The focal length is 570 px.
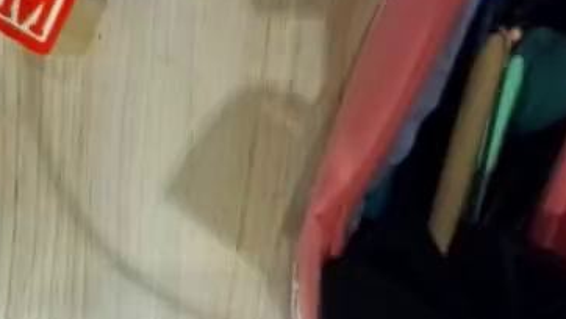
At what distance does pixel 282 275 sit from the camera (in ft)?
0.87

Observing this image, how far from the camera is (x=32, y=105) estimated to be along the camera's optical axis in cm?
26.2

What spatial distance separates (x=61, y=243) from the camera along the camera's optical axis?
10.69 inches

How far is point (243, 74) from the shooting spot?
0.25 m

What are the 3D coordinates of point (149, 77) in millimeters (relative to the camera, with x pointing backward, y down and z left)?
(-255, -36, 58)

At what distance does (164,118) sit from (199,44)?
1.41 inches

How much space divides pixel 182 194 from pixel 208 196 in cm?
1.2

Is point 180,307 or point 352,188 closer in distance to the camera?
point 352,188

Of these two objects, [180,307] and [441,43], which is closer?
[441,43]

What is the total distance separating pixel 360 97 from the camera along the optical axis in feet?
0.64

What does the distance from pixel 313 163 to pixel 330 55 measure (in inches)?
1.87

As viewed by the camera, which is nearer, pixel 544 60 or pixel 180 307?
pixel 544 60

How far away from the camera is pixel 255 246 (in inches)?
10.38

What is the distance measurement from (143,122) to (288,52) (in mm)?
72

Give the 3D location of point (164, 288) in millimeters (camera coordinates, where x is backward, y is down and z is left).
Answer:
(-271, 62, 56)

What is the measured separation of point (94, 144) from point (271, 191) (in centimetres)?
8.3

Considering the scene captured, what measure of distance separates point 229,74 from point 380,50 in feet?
0.27

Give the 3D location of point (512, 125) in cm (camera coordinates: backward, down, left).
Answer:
(-20.0, -1.2, -8.2)

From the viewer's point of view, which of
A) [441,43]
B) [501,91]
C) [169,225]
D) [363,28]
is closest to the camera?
[441,43]

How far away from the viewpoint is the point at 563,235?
18.7cm

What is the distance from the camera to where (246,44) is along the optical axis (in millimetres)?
249

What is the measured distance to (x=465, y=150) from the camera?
0.20 m

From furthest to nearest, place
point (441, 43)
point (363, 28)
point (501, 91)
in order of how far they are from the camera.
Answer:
point (363, 28) > point (501, 91) > point (441, 43)
